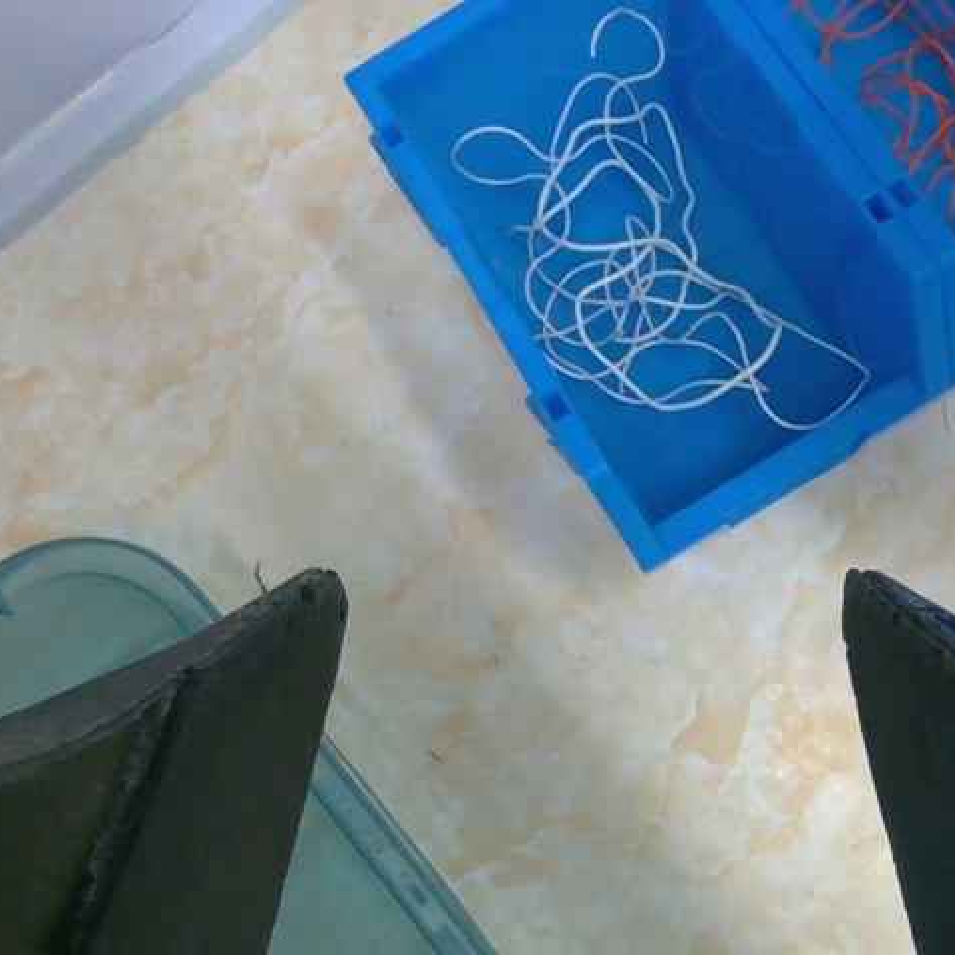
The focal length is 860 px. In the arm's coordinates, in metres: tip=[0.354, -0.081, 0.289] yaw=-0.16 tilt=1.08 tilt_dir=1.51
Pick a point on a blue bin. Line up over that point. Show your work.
Blue bin: pixel (806, 229)
Going straight down, the gripper lands at: (689, 632)
Gap right in the picture ≈ 0.059 m
Gap up in the picture ≈ 0.173 m
Picture right, in the arm's axes = (cos(yaw), sin(yaw)) = (cos(-0.16), sin(-0.16)) = (0.987, -0.159)
Picture up, in the arm's axes = (-sin(yaw), cos(yaw)) = (0.159, 0.987)
Move = gap right × picture right + gap up × picture up = 0.059 × (0.987, -0.159) + 0.173 × (0.159, 0.987) = (0.086, 0.161) m
Target = tip + move = (0.354, -0.081) + (0.086, 0.161) = (0.440, 0.080) m
Distance to move = √(0.086² + 0.161²) = 0.183 m
Lined up to begin with (within 0.02 m)? 0.183 ≥ 0.02, so no
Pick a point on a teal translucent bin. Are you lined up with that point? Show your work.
Teal translucent bin: pixel (86, 601)
Going straight down, the gripper lands at: (689, 632)
Gap right in the picture ≈ -0.261 m
Gap up in the picture ≈ 0.013 m
Picture right, in the arm's axes = (cos(yaw), sin(yaw)) = (cos(-0.16), sin(-0.16)) = (0.987, -0.159)
Picture up, in the arm's axes = (-sin(yaw), cos(yaw)) = (0.159, 0.987)
Move = gap right × picture right + gap up × picture up = -0.261 × (0.987, -0.159) + 0.013 × (0.159, 0.987) = (-0.256, 0.054) m
Target = tip + move = (0.354, -0.081) + (-0.256, 0.054) = (0.098, -0.027) m
Distance to move = √((-0.256)² + 0.054²) = 0.262 m
Lined up (within 0.02 m)? 0.262 ≥ 0.02, so no
